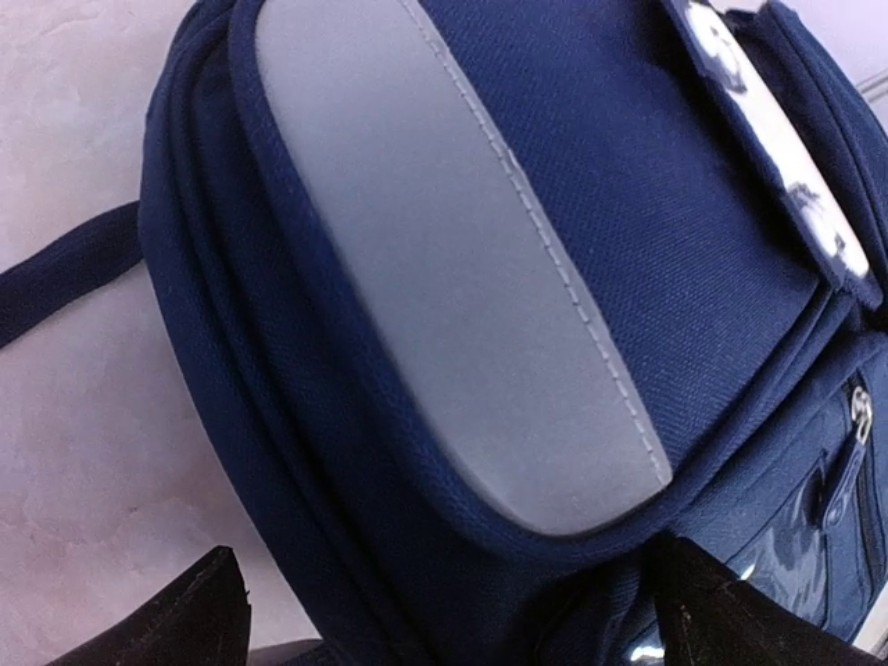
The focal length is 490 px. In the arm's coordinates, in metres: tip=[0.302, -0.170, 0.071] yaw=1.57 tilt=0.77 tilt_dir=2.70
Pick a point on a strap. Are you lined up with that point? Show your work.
Strap: at (63, 285)
Spot straight below the gripper: (451, 576)
Offset right in the picture ≈ -0.110 m
Offset up in the picture ≈ 0.074 m
Picture right, in the arm's axes = (cos(yaw), sin(yaw)) = (cos(1.57), sin(1.57)) = (0.001, 1.000)
Picture up, in the arm's axes = (-sin(yaw), cos(yaw)) = (-1.000, 0.001)
Move = offset right × picture right + offset up × picture up = -0.110 × (0.001, 1.000) + 0.074 × (-1.000, 0.001) = (-0.074, -0.110) m
New position = tip + move = (0.302, -0.170) + (-0.074, -0.110) = (0.228, -0.280) m
Length of the move = √((-0.074)² + (-0.110)²) = 0.133 m
Lined up (within 0.02 m)? 0.133 ≥ 0.02, so no
